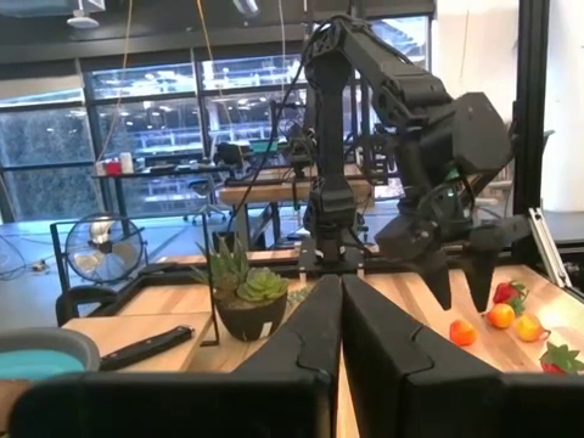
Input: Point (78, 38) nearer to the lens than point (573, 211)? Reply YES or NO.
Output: NO.
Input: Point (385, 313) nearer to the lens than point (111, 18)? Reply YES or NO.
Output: YES.
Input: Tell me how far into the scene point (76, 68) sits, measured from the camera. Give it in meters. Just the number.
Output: 4.42
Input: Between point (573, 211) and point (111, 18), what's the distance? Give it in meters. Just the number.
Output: 5.12
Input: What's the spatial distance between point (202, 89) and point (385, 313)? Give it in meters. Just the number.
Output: 4.61
